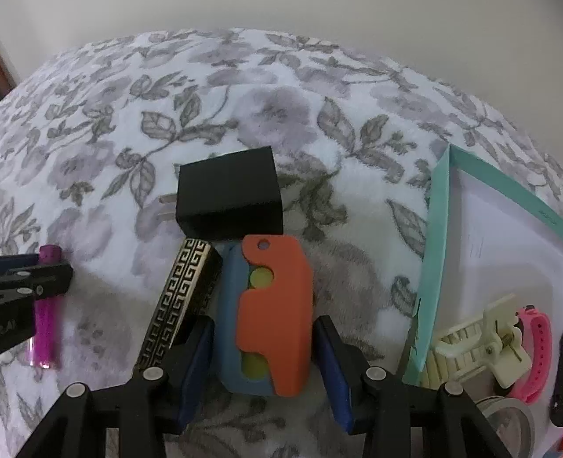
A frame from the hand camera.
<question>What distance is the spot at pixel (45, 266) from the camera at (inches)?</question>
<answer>4.2in</answer>
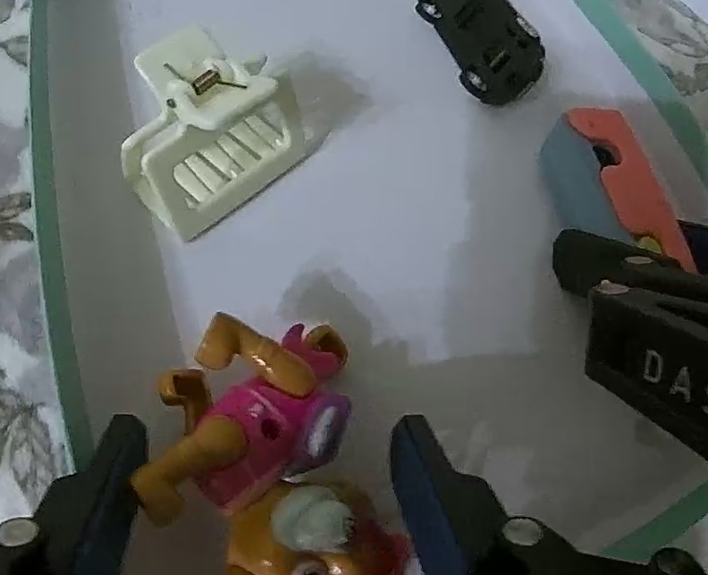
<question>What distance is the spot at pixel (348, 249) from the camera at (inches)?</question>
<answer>6.5in</answer>
